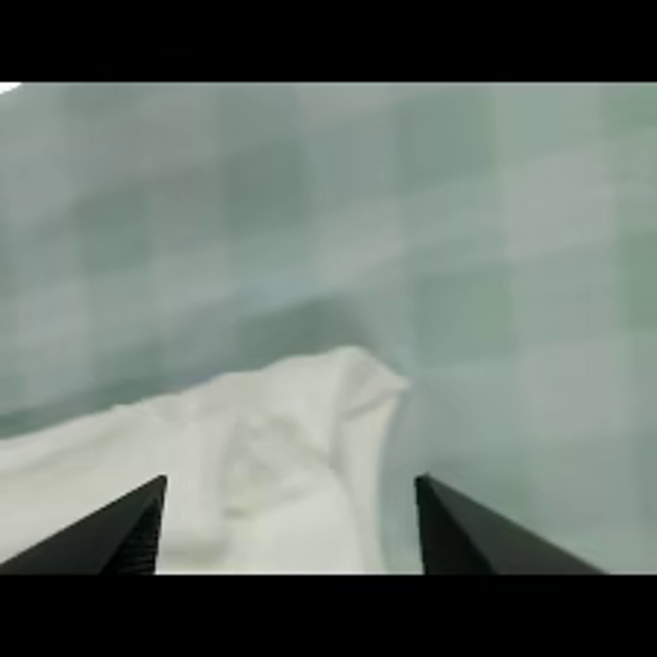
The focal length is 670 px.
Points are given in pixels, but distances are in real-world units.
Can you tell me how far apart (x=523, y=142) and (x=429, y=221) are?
1.85 inches

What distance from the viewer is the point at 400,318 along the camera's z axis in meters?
0.285

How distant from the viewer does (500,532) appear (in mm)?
153

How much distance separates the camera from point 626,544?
0.258 metres

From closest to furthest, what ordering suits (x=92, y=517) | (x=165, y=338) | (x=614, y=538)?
1. (x=92, y=517)
2. (x=614, y=538)
3. (x=165, y=338)

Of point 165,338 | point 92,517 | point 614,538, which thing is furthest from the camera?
point 165,338

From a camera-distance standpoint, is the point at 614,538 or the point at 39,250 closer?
the point at 614,538

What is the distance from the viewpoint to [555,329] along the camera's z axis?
26.6 centimetres

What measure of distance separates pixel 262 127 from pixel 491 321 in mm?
134

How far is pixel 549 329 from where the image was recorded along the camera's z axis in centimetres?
26.7

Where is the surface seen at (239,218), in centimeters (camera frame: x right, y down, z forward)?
(-2.1, -6.8, 30.9)

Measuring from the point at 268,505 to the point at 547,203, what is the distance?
6.81 inches

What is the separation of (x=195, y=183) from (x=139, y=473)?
0.141 meters

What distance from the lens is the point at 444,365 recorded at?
28.0 cm

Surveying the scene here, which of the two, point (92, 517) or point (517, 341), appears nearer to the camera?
point (92, 517)

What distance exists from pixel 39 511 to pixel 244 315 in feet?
0.478

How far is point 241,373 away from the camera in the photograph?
0.308 m

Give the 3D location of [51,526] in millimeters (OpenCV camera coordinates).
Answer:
(-117, 80, 336)

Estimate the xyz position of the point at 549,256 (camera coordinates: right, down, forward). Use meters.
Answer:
(0.105, -0.043, 0.267)

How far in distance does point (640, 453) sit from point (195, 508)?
18.9cm

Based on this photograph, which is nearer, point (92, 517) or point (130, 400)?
point (92, 517)

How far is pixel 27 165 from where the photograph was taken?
346 mm

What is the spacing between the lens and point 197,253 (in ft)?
1.036
